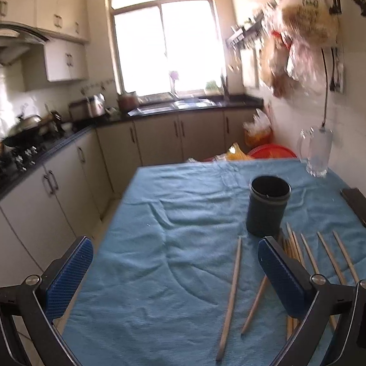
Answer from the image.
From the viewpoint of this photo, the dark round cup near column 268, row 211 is one foot away.
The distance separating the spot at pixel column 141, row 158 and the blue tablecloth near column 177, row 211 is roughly four feet.
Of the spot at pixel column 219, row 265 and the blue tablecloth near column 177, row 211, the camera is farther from the blue tablecloth near column 177, row 211.
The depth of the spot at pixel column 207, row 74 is six feet.
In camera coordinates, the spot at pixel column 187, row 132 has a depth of five feet.
